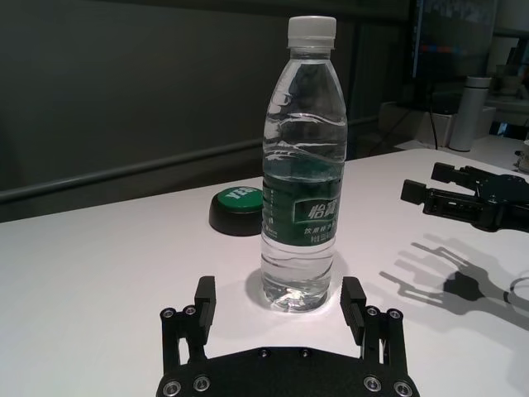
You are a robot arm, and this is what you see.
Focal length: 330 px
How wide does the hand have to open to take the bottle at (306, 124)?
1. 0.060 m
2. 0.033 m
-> 1. 0.060 m
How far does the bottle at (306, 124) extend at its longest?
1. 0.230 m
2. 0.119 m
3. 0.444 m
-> 1. 0.230 m
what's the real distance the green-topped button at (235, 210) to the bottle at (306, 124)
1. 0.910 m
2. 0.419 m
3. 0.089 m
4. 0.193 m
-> 4. 0.193 m
